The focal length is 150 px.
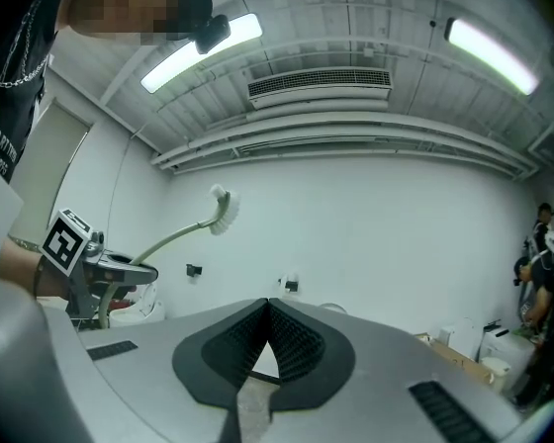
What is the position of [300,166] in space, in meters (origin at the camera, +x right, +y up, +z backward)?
(0.256, 0.602, -1.584)

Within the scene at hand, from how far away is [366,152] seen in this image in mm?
1337

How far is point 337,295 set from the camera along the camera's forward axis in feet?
3.667

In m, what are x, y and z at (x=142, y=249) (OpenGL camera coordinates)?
(-1.949, -0.410, -1.727)

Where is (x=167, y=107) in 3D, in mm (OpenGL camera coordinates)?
(-1286, 1362, -1280)

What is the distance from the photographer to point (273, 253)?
1376mm

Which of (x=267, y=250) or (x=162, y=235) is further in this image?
(x=162, y=235)

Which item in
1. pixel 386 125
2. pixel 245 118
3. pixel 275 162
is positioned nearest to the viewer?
pixel 386 125

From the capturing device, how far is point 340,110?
3.531 feet

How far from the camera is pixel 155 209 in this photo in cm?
197.3

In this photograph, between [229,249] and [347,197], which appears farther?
[229,249]

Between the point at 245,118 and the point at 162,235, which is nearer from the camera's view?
the point at 245,118

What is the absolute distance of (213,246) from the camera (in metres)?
1.578

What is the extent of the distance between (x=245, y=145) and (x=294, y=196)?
849mm

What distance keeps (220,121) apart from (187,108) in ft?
1.394

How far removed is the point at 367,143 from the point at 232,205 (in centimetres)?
169.5

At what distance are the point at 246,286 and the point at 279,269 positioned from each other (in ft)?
1.180

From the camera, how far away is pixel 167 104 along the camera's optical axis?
1.240m

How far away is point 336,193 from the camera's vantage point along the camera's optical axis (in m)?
1.385

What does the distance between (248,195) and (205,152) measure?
80.5 centimetres

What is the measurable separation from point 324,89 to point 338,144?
616mm

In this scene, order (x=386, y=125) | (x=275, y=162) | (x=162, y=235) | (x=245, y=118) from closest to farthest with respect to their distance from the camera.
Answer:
(x=386, y=125) → (x=245, y=118) → (x=275, y=162) → (x=162, y=235)

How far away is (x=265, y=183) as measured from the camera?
1639 millimetres
